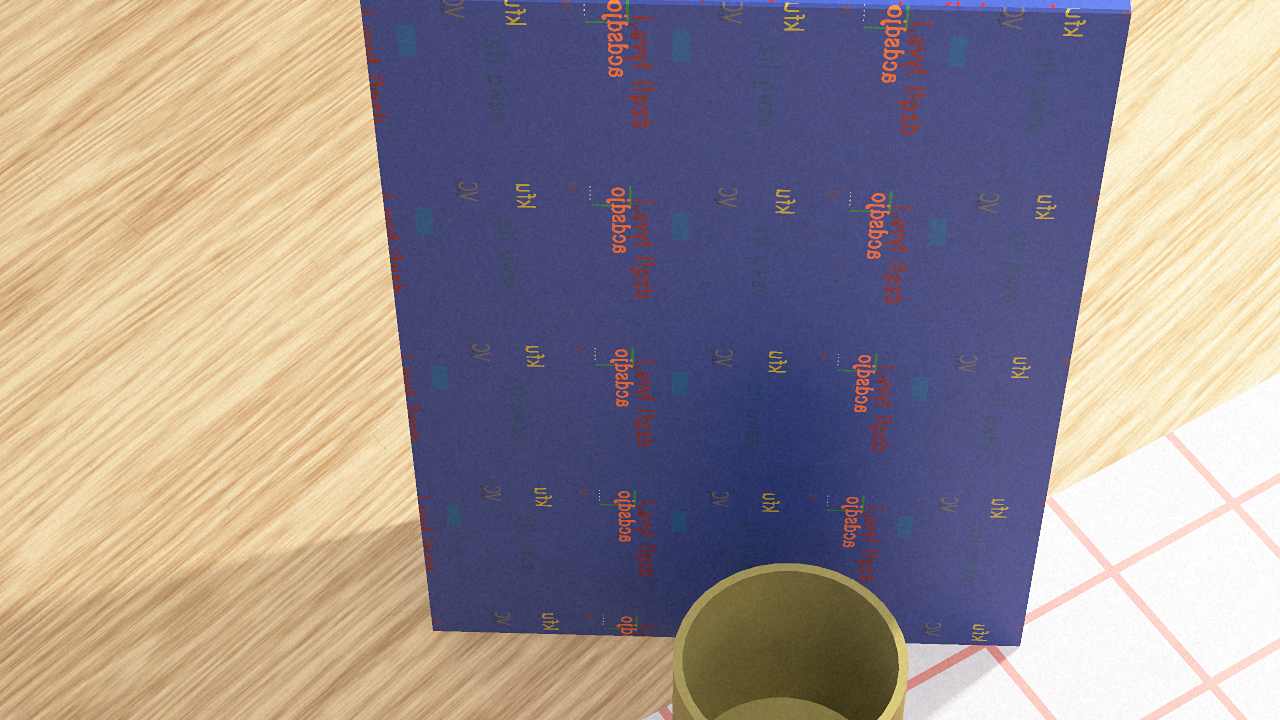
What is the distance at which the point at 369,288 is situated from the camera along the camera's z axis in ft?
3.59

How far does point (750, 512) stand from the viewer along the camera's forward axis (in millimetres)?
934

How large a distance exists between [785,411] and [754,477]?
36 millimetres

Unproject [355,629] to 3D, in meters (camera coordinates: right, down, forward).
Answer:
(-0.098, 0.092, 1.001)

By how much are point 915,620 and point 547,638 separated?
4.95 inches

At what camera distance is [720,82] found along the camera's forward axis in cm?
77.9

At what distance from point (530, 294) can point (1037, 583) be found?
24.9 cm

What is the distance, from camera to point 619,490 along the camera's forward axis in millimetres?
927

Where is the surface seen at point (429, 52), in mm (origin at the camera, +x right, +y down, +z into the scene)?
(-56, -82, 774)

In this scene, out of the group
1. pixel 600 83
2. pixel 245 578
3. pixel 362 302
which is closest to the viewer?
pixel 600 83

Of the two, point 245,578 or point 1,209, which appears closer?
point 245,578

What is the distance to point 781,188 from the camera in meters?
0.81

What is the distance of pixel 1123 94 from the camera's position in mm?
1153

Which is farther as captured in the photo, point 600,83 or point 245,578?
point 245,578

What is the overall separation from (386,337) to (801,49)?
1.143 feet

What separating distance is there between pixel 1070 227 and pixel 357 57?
0.43 metres

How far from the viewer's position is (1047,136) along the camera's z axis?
0.79 metres

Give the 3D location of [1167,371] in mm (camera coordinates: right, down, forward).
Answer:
(193, 4, 1067)

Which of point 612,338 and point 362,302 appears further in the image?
point 362,302

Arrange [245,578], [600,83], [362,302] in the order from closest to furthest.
[600,83]
[245,578]
[362,302]

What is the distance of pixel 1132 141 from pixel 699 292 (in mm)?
345

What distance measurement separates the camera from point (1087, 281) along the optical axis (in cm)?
109.4

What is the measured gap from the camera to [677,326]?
2.825 feet
